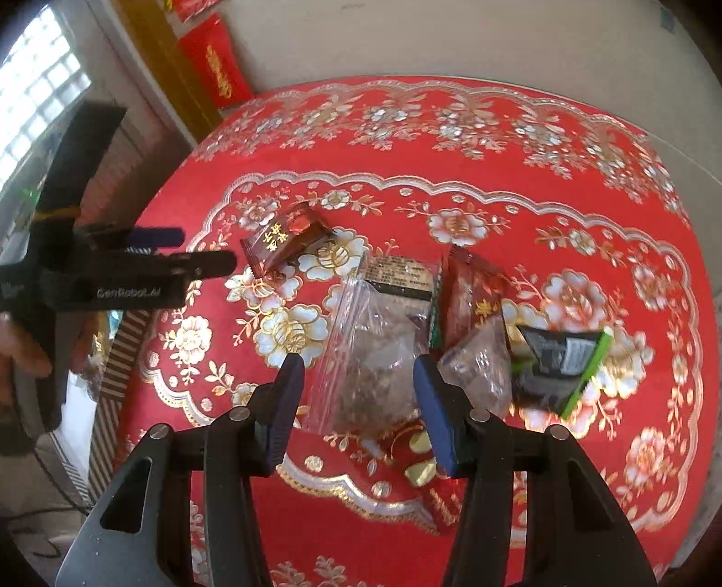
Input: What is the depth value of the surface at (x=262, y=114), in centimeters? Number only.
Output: 42
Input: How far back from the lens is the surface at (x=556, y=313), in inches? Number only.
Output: 7
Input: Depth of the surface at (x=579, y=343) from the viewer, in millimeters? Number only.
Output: 118
